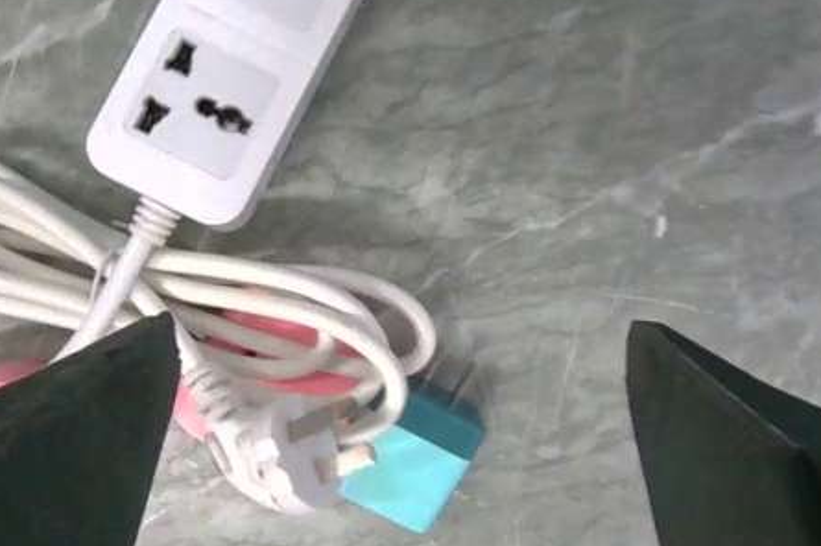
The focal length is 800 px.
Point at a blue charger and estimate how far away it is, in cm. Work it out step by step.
Position in the image: (427, 447)
Opposite edges: (380, 514), (456, 400)
Size in the image = √((456 − 380)² + (514 − 400)²) = 137 px
True size ≈ 4.7 cm
Distance from the camera = focal length × true size / size in the image = 800 × 4.7 / 137 = 27.4 cm
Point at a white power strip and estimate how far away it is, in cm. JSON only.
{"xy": [248, 26], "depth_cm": 23.5}
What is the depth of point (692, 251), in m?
0.30
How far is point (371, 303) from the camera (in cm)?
27.0
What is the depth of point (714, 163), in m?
0.30
